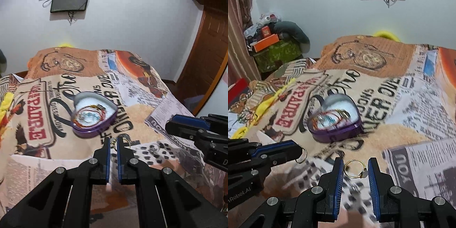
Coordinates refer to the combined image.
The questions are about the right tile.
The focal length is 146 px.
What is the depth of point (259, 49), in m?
1.121
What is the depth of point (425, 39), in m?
1.022
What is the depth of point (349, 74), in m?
0.436
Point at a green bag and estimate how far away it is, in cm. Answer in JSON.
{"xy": [273, 51], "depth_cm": 122.1}
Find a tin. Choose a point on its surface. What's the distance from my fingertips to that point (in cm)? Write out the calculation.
Where the fingertips would meet: at (354, 166), depth ≈ 12.9 cm
Tin: at (339, 135), depth ≈ 25.1 cm
Ahead = object depth - fingertip depth = 25.1 - 12.9 = 12.2 cm
Right of the fingertips ≈ -2.5 cm
Down from the fingertips ≈ -2.2 cm
Total distance = √(ahead² + right² + down²) = √(12.2² + (-2.5)² + (-2.2)²) = 12.6 cm
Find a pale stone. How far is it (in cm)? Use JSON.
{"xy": [363, 174], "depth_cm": 18.5}
